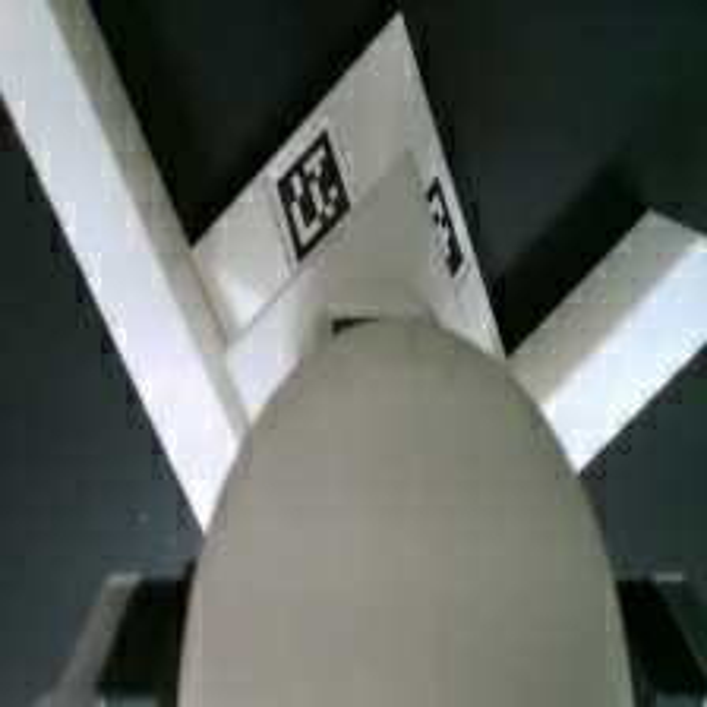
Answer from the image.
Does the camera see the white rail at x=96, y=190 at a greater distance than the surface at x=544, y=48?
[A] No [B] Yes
A
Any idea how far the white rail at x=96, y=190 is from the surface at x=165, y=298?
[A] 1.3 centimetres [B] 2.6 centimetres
B
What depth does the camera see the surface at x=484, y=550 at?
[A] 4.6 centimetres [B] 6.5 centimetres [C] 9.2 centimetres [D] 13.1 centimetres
B
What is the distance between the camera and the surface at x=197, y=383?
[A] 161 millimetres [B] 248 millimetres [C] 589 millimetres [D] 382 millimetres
A
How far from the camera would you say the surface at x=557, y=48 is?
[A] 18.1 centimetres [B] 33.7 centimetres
A
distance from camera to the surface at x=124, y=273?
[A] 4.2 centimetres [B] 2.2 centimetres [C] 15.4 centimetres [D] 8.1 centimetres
C
